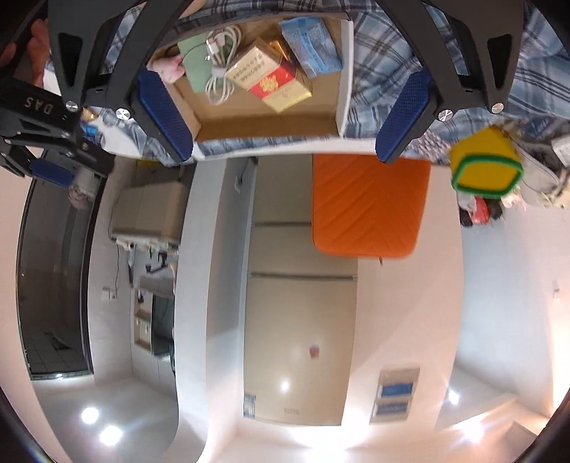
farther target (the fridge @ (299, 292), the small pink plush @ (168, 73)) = fridge
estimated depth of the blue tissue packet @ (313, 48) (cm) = 16.5
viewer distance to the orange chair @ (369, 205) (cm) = 57.0
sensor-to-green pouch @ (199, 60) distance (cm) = 19.0
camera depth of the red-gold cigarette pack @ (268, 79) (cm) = 20.0
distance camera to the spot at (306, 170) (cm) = 109.3
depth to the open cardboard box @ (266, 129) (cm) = 31.0
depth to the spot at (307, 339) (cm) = 89.2
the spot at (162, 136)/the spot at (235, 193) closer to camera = spot at (162, 136)
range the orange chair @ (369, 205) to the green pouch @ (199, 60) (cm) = 52.3
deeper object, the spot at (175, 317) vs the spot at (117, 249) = spot at (117, 249)
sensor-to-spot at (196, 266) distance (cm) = 117.0
